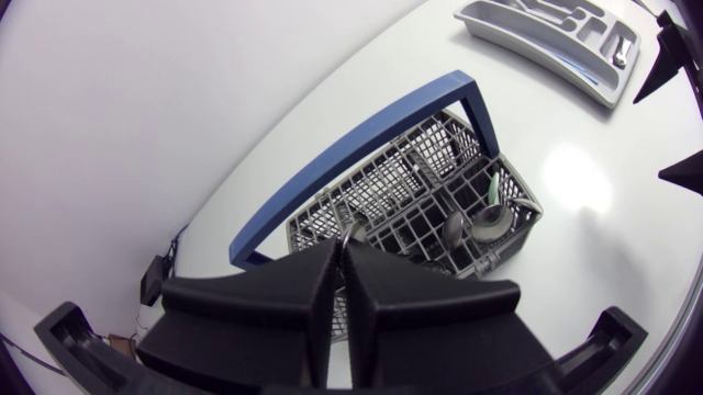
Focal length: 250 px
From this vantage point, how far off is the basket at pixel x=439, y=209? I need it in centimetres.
about 18.7 cm
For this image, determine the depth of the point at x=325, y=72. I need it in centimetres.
about 64.5 cm
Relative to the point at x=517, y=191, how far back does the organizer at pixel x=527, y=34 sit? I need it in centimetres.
about 15.4 cm
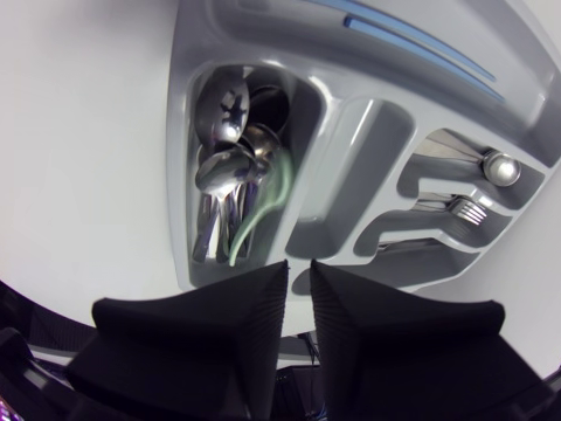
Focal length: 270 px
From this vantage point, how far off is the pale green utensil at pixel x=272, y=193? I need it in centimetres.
about 15.7 cm
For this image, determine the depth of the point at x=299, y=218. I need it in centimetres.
about 20.3 cm
